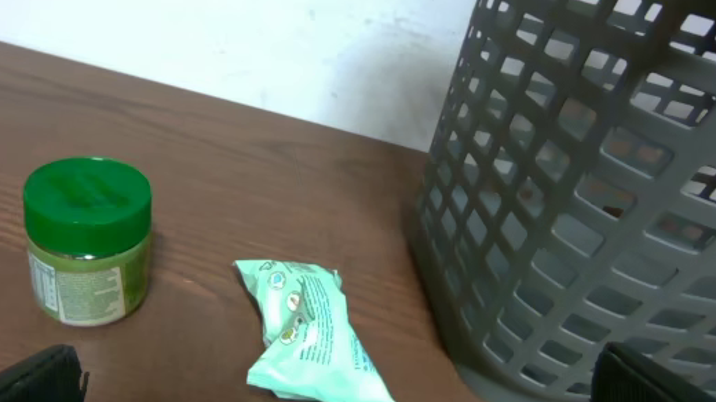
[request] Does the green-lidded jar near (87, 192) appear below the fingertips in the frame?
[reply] no
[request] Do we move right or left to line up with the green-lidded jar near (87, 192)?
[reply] left
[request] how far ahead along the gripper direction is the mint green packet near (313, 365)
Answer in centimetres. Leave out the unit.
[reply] 11
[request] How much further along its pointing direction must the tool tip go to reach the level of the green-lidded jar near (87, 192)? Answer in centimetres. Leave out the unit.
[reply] 15
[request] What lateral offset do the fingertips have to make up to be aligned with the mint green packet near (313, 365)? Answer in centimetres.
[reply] right: 1
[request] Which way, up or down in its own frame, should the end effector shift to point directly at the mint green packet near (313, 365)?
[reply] down
